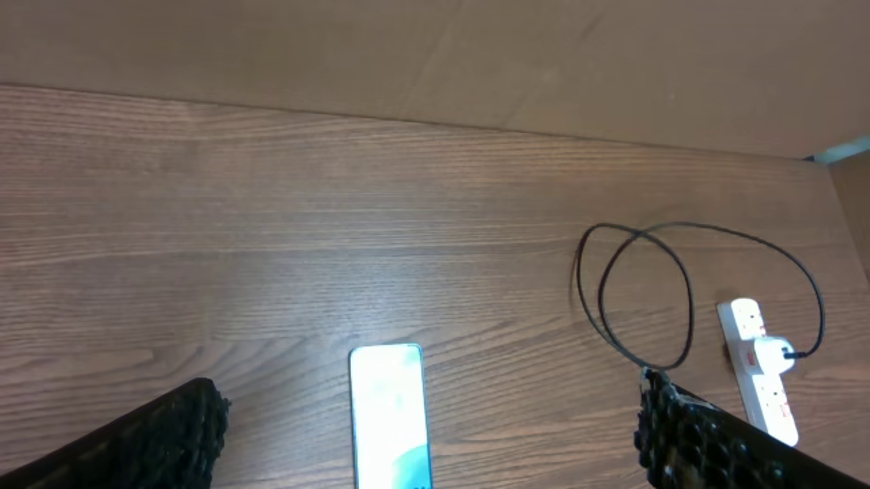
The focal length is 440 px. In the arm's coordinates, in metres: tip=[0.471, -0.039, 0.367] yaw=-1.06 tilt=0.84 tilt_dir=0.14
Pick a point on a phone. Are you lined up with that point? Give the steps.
Phone: pixel (388, 385)
Spot straight below the gripper: (289, 388)
Offset right in the image ≈ 0.096 m
Offset up in the image ≈ 0.004 m
Image right, in the arm's axes = (cos(yaw), sin(yaw)) = (cos(-1.06), sin(-1.06)) = (0.489, -0.872)
Image up, in the arm's axes = (-sin(yaw), cos(yaw)) = (0.872, 0.489)
Move = offset right × image right + offset up × image up = 0.096 × (0.489, -0.872) + 0.004 × (0.872, 0.489) = (0.050, -0.082) m
Target = tip + move = (0.471, -0.039) + (0.050, -0.082) = (0.521, -0.121) m
Length of the move = √(0.050² + (-0.082)²) = 0.096 m
Lined up (within 0.02 m)? 0.096 ≥ 0.02, so no
